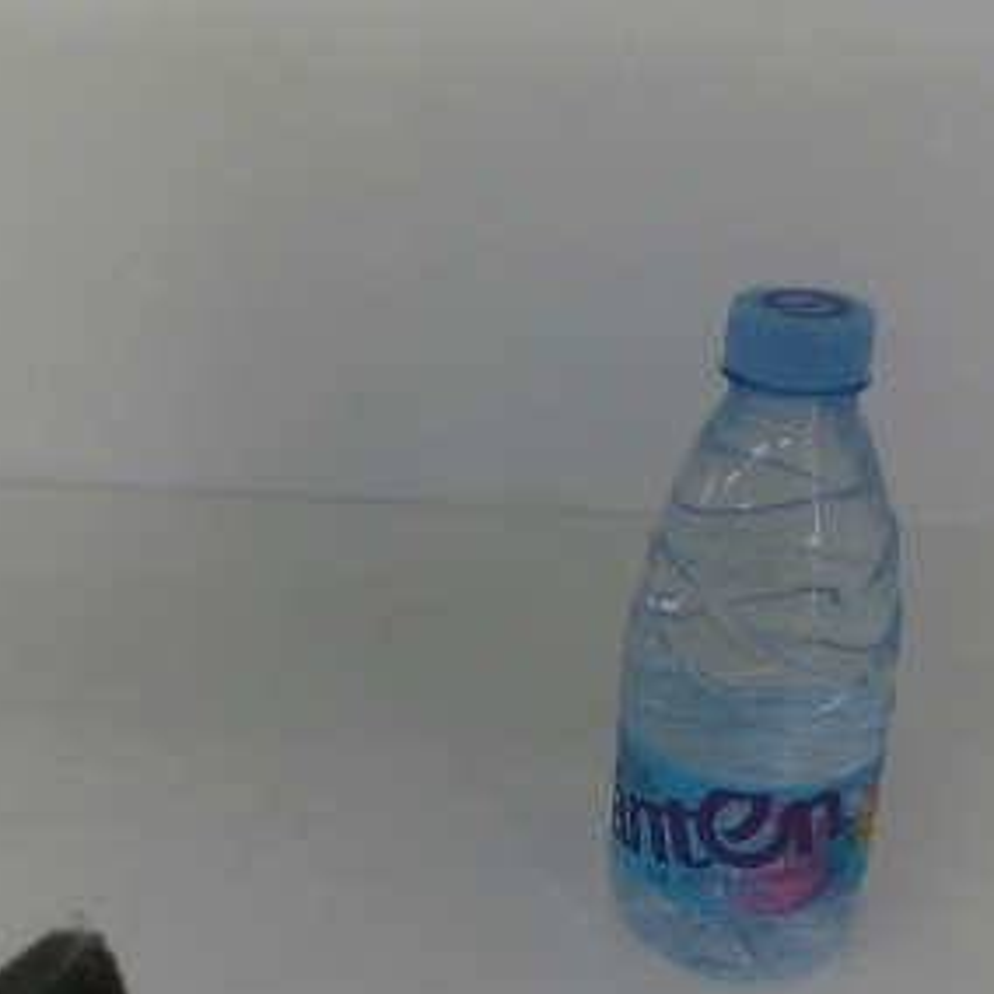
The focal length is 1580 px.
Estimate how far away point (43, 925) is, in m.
0.408
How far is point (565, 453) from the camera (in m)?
0.642
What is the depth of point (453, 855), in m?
0.446
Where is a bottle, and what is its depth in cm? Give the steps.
Location: (768, 614)
Edge pixels: (724, 976), (803, 291)
Apparent size = sqrt((803 - 724)^2 + (976 - 291)^2) = 690 px
Physical size ≈ 16.7 cm
Depth = focal length * physical size / apparent size = 1580 * 16.7 / 690 = 38.2 cm
